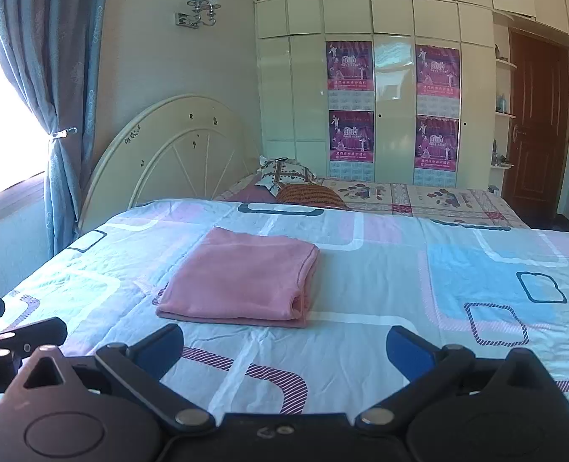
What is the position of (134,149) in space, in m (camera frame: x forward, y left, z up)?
(1.225, 0.648, 0.366)

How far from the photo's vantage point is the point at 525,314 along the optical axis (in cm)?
42.5

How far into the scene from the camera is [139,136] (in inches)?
48.88

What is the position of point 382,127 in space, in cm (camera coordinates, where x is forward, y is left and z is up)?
(251.4, -83.9, 90.2)

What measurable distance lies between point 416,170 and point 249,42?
1828 millimetres

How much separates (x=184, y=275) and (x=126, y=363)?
1.638 ft

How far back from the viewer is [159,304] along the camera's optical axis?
508 millimetres

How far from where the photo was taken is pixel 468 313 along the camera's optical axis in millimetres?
456

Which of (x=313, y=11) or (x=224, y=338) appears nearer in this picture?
(x=224, y=338)

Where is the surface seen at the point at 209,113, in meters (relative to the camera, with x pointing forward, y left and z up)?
(1.790, 0.457, 0.725)

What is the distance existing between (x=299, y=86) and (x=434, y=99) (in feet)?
3.850

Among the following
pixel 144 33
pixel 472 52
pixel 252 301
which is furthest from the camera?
pixel 472 52

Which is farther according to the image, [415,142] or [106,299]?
[415,142]

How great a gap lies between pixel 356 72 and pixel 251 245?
7.503ft

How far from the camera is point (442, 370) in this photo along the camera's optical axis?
0.071 meters

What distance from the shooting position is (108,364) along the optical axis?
70 mm

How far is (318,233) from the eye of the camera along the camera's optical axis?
0.767 metres

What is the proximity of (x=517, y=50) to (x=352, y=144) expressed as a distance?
2153 millimetres

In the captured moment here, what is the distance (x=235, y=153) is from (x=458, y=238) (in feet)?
5.871

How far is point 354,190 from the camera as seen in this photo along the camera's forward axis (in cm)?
204.1

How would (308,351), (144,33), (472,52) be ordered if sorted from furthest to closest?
1. (472,52)
2. (144,33)
3. (308,351)

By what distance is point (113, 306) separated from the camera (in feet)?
1.706

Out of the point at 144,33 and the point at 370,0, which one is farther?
the point at 370,0
